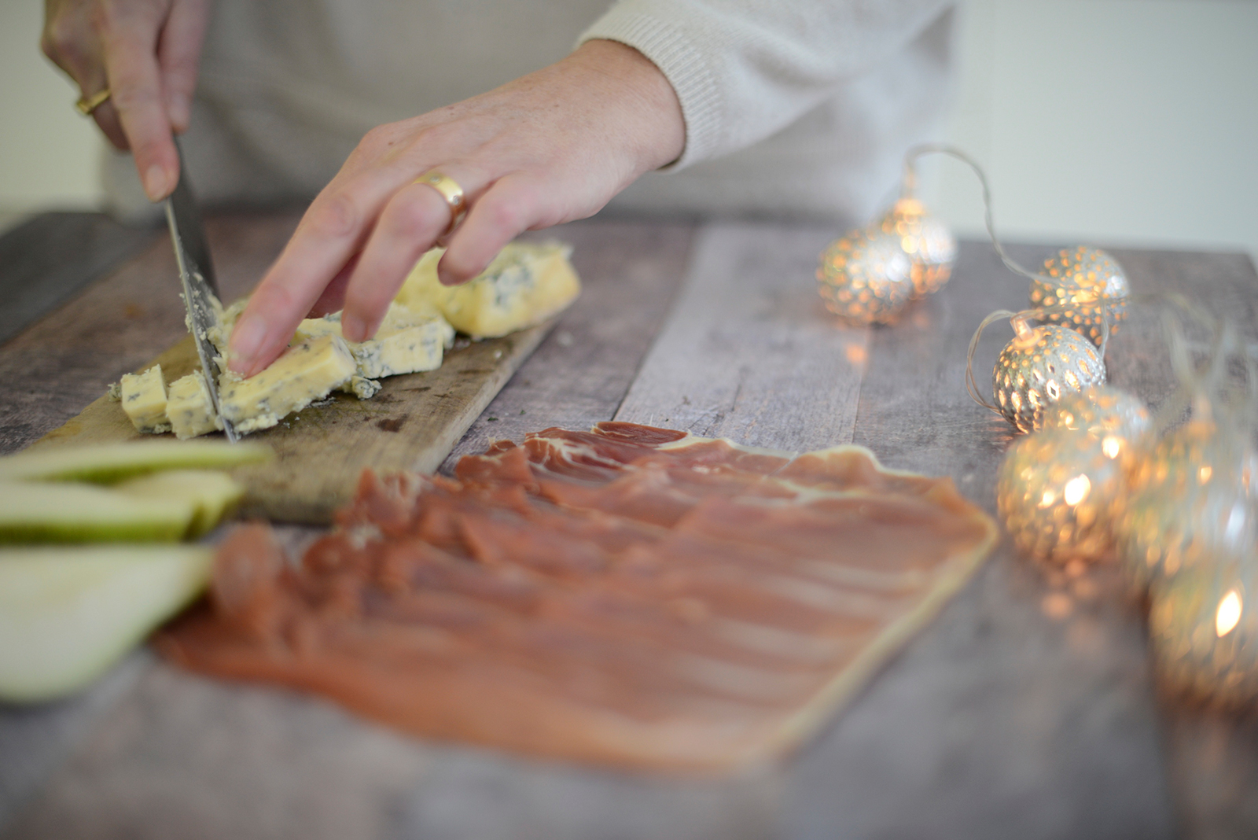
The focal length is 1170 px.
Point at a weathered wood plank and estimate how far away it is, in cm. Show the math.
Pixel: (340, 429)
Edges: (34, 444), (547, 331)
Size in pixels = √((547 - 34)² + (444 - 331)²) = 525 px
Actual size ≈ 19.0 cm
Depth = focal length · actual size / size in pixels = 1170 · 19.0 / 525 = 42.3 cm
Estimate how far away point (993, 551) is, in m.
0.36
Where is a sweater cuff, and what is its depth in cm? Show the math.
Pixel: (676, 73)
Edges: (620, 5), (719, 142)
Size in pixels = √((719 - 620)² + (142 - 5)²) = 169 px
Actual size ≈ 6.8 cm
Depth = focal length · actual size / size in pixels = 1170 · 6.8 / 169 = 47.1 cm
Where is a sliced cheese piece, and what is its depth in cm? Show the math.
Pixel: (498, 289)
Edges: (398, 300), (578, 279)
Size in pixels = √((578 - 398)² + (300 - 279)²) = 181 px
Actual size ≈ 7.6 cm
Depth = focal length · actual size / size in pixels = 1170 · 7.6 / 181 = 49.1 cm
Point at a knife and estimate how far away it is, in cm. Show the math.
Pixel: (196, 279)
Edges: (176, 138), (232, 440)
Size in pixels = √((232 - 176)² + (440 - 138)²) = 307 px
Actual size ≈ 12.3 cm
Depth = focal length · actual size / size in pixels = 1170 · 12.3 / 307 = 46.9 cm
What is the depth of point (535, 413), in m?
0.45
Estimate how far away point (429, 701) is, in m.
0.31
